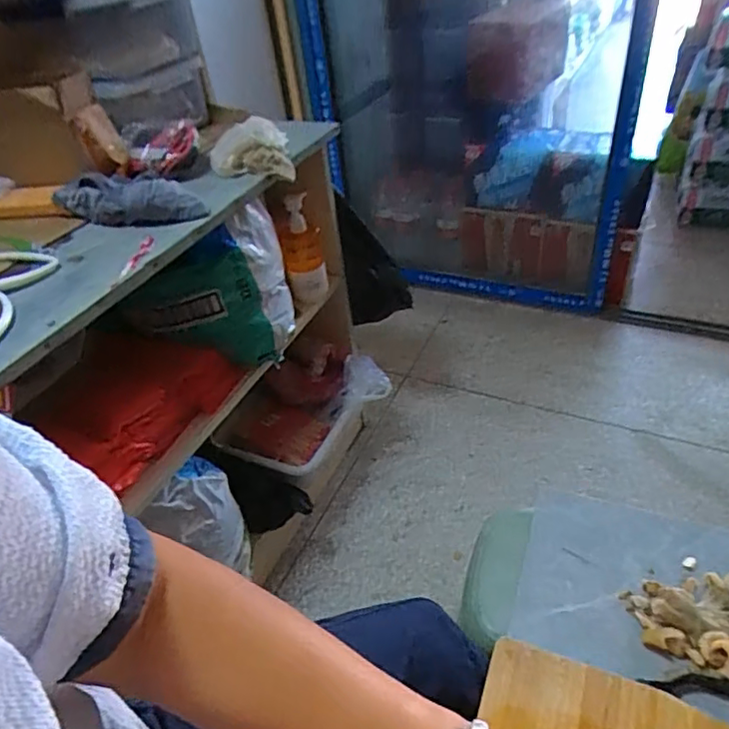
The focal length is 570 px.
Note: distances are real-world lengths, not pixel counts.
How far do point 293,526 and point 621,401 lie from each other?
0.94m

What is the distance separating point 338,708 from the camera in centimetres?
29.6

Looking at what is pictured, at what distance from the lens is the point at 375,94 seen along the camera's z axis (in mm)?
2660

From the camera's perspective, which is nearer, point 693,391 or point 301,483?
point 301,483

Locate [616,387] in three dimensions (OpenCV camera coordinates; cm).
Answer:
(70.6, 6.6, 159.5)

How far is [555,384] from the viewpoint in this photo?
166.2 centimetres

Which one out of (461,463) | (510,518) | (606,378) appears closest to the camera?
(510,518)

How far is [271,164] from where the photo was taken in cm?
91.0

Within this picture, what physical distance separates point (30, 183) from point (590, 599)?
36.97 inches

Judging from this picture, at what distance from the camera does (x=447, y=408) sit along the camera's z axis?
1603mm

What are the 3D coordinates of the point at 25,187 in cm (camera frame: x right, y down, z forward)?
(-52.2, -27.3, 87.7)

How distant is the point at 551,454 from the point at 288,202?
883mm

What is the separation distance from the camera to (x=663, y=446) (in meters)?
1.45

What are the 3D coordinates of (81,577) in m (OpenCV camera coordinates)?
(-0.127, 0.096, 0.256)

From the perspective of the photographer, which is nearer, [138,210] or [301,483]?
[138,210]

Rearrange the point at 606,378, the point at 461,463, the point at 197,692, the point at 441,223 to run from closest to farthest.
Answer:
the point at 197,692
the point at 461,463
the point at 606,378
the point at 441,223

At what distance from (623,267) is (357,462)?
1067mm

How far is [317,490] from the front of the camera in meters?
1.29

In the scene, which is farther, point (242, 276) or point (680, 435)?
point (680, 435)

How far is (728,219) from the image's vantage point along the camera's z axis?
2.21m

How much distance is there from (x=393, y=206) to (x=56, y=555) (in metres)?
2.18

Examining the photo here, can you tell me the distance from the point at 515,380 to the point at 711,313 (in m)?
0.99

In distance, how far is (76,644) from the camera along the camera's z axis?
0.872 feet
